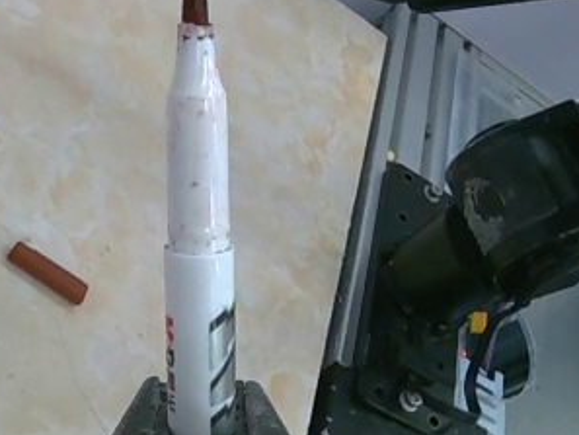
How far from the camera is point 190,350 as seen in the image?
104 millimetres

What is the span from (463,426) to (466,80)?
0.337 metres

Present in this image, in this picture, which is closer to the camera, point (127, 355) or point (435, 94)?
point (127, 355)

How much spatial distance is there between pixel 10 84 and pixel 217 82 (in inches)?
13.88

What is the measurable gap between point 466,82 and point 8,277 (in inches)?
18.27

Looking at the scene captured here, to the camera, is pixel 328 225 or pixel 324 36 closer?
pixel 328 225

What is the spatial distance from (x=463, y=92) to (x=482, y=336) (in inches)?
10.03

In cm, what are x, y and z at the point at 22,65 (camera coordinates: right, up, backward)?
(-15.2, 8.6, -42.8)

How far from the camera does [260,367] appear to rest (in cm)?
41.2

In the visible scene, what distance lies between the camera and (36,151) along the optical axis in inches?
15.83

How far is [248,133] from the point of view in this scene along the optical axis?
1.661ft

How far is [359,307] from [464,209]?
0.305 ft

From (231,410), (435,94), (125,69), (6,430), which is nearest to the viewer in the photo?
(231,410)

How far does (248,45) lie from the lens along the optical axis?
0.554 m

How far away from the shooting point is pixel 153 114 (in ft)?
1.531

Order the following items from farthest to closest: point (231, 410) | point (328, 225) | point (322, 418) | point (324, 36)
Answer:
point (324, 36) → point (328, 225) → point (322, 418) → point (231, 410)

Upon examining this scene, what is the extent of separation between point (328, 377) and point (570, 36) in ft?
1.438

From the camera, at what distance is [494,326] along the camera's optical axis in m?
0.488

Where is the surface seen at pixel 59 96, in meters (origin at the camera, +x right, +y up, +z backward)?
(-0.131, 0.069, -0.432)

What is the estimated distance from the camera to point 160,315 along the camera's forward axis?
15.46 inches

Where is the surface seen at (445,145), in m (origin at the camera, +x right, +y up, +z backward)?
(0.120, 0.055, -0.625)

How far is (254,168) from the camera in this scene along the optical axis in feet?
1.614

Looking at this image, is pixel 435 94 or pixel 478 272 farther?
pixel 435 94
